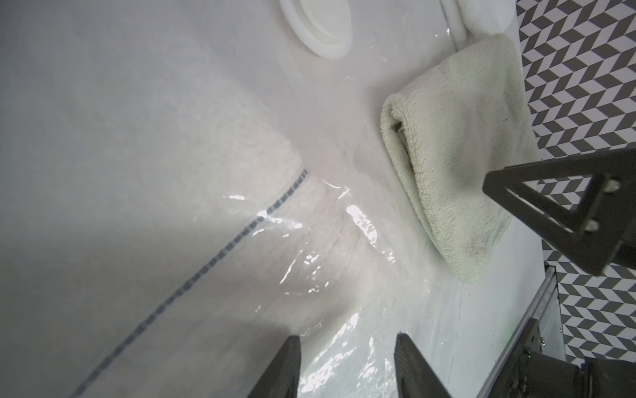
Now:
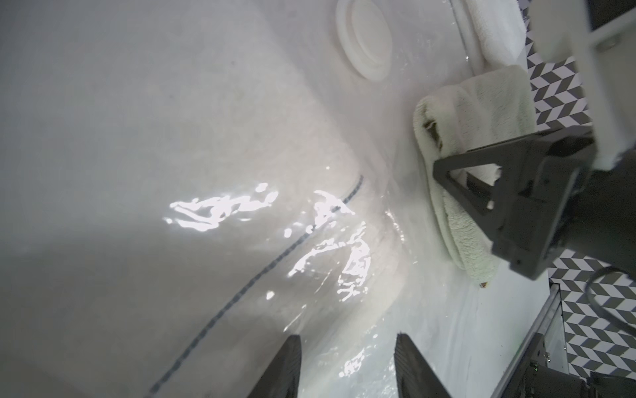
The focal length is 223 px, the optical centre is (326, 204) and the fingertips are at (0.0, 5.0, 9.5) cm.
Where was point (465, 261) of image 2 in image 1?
[446, 256]
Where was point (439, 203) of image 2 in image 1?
[416, 199]
